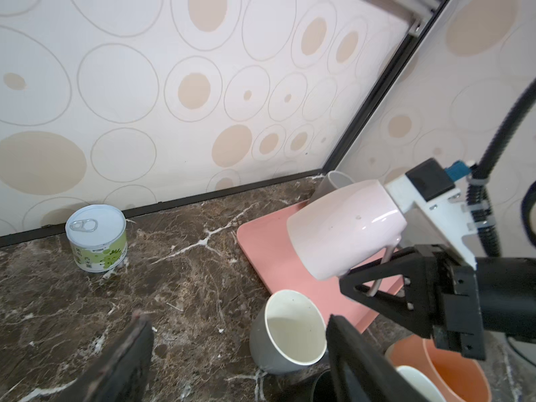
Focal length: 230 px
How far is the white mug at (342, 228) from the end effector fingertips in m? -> That's about 0.165 m.
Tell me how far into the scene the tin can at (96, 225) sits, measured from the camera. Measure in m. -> I'd estimate 0.328 m.
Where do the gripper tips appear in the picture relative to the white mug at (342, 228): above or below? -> In the picture, the gripper tips are below the white mug at (342, 228).
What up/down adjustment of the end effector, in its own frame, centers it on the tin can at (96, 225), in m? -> It's 0.089 m down.
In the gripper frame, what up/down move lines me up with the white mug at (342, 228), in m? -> It's 0.035 m down in the gripper's frame.
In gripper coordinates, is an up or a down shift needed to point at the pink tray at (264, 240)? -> Move down.
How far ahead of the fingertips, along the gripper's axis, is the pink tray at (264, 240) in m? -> 0.328 m from the fingertips.
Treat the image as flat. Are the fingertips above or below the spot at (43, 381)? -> The fingertips appear above the spot at (43, 381) in the image.
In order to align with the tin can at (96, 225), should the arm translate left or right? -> That's left.
